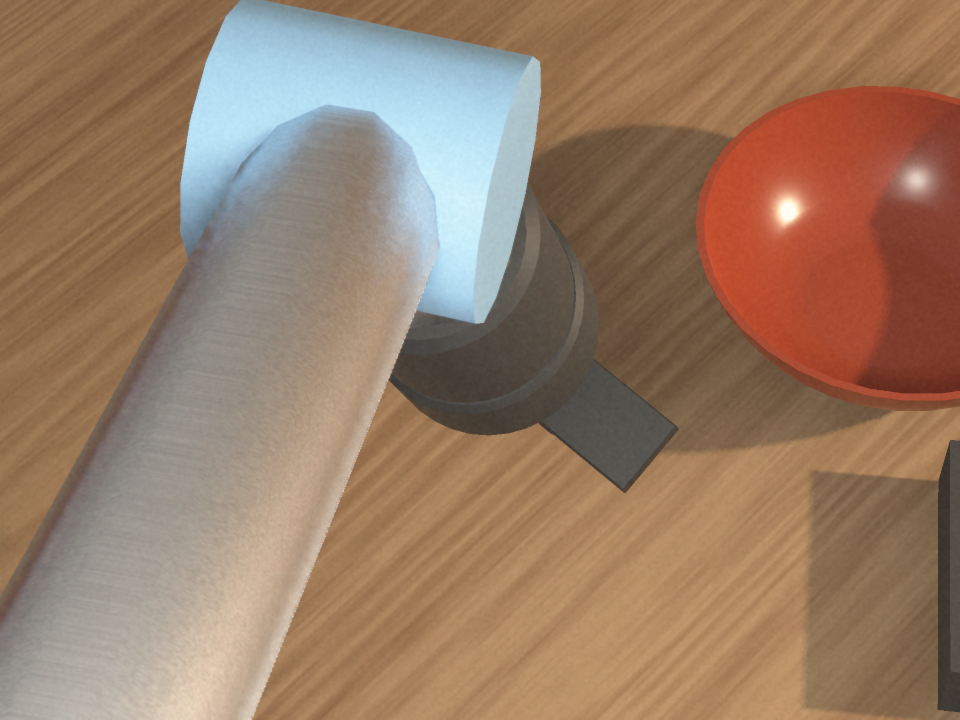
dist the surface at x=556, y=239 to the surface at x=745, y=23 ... 0.410 m
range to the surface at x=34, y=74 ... 1.058 m
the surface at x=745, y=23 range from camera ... 1.085 m
